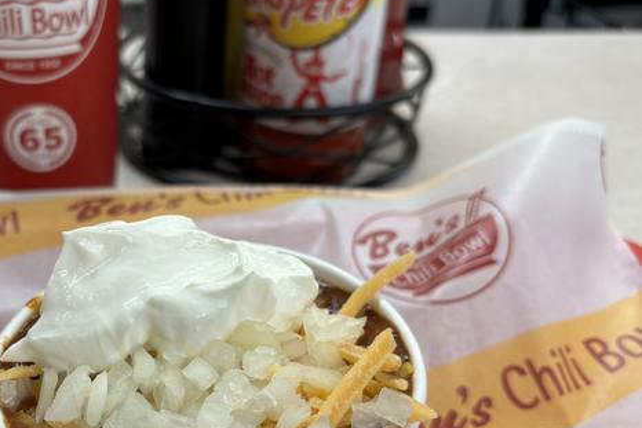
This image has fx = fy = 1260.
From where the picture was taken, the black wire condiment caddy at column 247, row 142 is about 27.2 inches away.
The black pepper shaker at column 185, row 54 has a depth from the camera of 26.3 inches.
